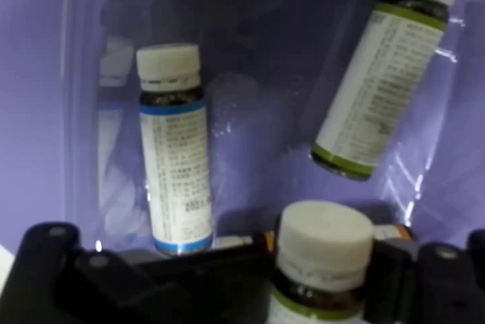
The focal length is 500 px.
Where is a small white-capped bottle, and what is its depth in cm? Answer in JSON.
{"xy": [173, 110], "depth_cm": 17.5}
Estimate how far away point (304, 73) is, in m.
0.191
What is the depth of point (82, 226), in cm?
21.1
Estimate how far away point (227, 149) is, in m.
0.199
